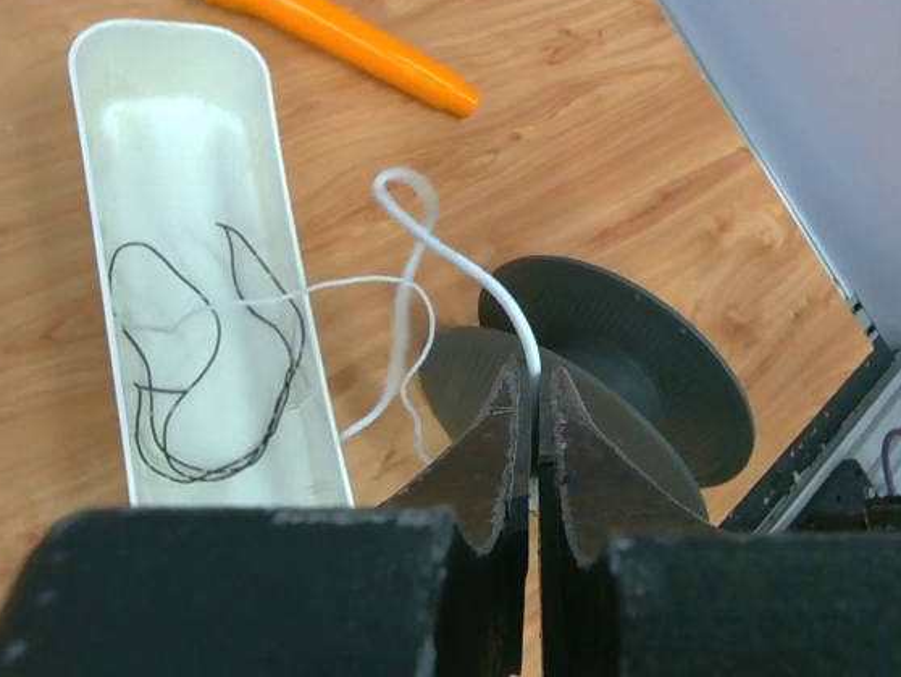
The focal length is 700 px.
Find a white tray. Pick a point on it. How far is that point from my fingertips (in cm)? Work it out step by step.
Where the fingertips would meet: pixel (535, 378), depth: about 14.9 cm
White tray: pixel (184, 172), depth: about 45.5 cm
Forward = object depth - fingertip depth = 45.5 - 14.9 = 30.6 cm
Right of the fingertips: about -23.3 cm
Down from the fingertips: about -9.9 cm
Total distance = sqrt(forward^2 + right^2 + down^2) = sqrt(30.6^2 + (-23.3)^2 + (-9.9)^2) = 39.7 cm
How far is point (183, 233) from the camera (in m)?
0.443
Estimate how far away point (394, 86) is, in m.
0.543
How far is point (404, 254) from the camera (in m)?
0.517
